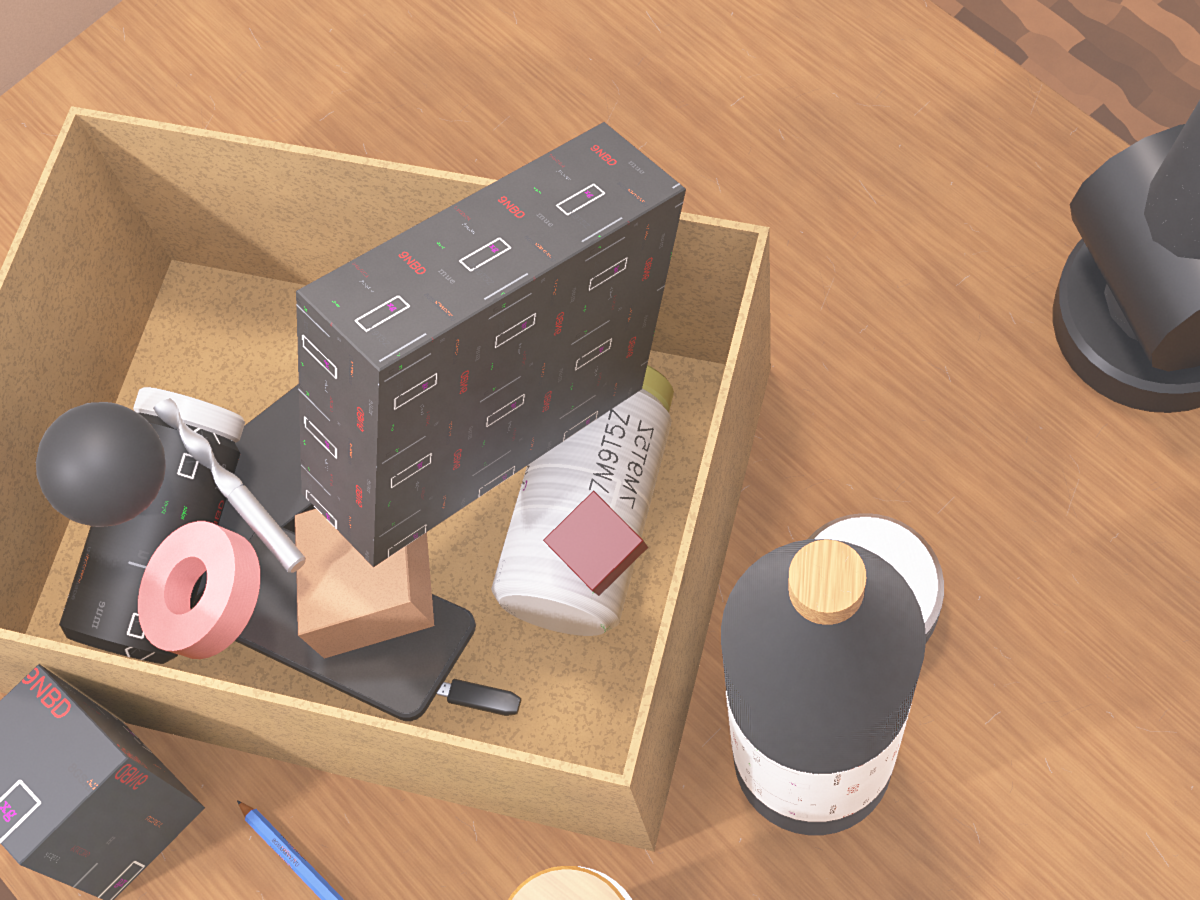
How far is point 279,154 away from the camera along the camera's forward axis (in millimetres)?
949

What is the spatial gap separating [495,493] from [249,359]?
18.6 centimetres

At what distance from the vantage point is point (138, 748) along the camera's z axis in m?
0.94

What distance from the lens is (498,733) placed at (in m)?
0.98

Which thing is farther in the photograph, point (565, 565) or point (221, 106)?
point (221, 106)

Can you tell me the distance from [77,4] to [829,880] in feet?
2.51

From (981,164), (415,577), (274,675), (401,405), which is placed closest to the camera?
(401,405)

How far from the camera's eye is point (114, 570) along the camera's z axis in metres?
0.94

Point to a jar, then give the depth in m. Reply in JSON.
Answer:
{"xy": [559, 487], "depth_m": 0.952}

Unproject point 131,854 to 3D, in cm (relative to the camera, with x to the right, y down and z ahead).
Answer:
(-25.6, 22.1, 94.0)

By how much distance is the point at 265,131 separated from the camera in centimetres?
115.5

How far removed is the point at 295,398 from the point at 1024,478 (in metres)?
0.44

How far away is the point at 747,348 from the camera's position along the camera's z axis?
90.7 cm

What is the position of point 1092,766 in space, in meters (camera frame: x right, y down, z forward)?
(0.269, 0.173, 0.940)

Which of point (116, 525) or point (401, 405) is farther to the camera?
point (116, 525)

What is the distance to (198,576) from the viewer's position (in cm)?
94.1

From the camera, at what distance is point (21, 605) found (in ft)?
3.33

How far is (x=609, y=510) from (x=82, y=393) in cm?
35.2
